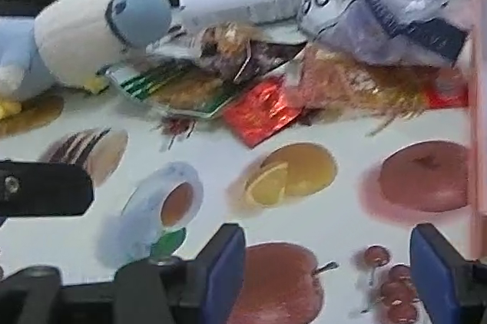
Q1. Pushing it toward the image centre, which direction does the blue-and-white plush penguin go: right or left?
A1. right

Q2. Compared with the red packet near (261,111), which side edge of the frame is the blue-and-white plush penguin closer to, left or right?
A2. left

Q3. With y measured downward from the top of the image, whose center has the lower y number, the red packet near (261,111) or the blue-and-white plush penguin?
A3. the blue-and-white plush penguin

